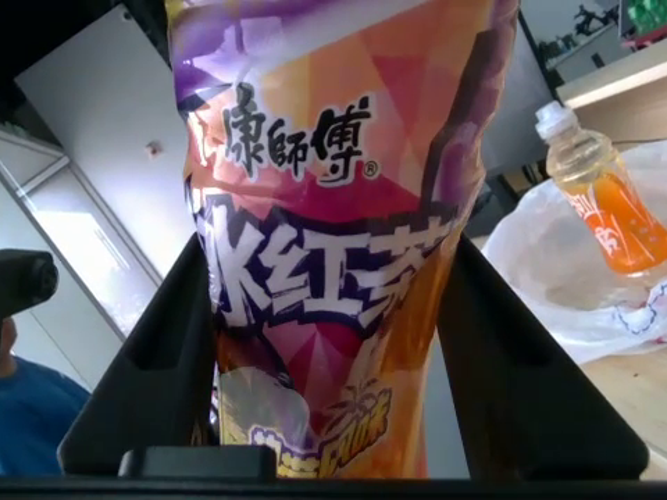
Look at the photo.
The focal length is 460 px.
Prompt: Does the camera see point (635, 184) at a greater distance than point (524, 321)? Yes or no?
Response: yes

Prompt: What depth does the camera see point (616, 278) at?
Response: 62.3 centimeters

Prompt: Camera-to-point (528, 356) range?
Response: 8.8 centimeters

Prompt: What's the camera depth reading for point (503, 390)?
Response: 8.0 centimeters

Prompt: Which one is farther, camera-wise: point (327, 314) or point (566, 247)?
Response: point (566, 247)

